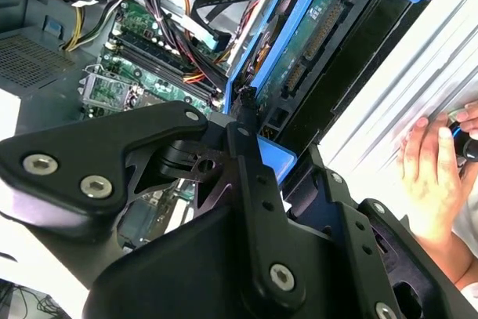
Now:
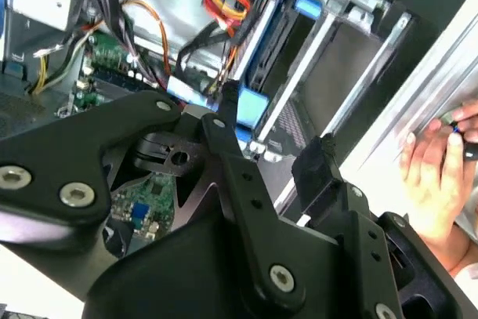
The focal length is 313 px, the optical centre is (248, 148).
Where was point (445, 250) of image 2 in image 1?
[444, 256]
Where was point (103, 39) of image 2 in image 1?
[133, 7]
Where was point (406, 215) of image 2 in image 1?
[405, 216]
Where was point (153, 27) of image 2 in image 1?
[179, 1]
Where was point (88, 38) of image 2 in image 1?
[121, 4]
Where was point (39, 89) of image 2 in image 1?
[72, 47]
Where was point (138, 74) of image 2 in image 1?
[160, 42]
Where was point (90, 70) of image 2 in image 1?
[119, 32]
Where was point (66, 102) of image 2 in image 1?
[94, 62]
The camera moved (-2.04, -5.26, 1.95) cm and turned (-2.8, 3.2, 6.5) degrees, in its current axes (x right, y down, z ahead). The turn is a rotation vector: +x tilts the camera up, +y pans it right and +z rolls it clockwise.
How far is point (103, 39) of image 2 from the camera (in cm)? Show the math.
Same point in image 1: (133, 7)
Lens distortion: small
With the camera's turn undone = (133, 7) rotated by (2.8, -3.2, -6.5) degrees = (93, 0)
Parallax in y = 0 - 39 = -39 px
Pixels from centre = 0 - 148 = -148 px
Depth = (focal length × move down - pixels from centre × move ahead) / parallax = (313 × (-5.26) - (-148) × 1.95) / (-39) = (-1646.38 - (-288.6)) / (-39) = -1357.78 / (-39) = 34.8 cm
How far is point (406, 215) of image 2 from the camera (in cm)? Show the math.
Same point in image 1: (405, 216)
Lens distortion: small
With the camera's turn undone = (405, 216) rotated by (2.8, -3.2, -6.5) degrees = (388, 182)
Parallax in y = 182 - 215 = -33 px
Pixels from centre = 182 - 148 = 34 px
Depth = (focal length × move down - pixels from centre × move ahead) / parallax = (313 × (-5.26) - 34 × 1.95) / (-33) = (-1646.38 - 66.3) / (-33) = -1712.68 / (-33) = 51.9 cm
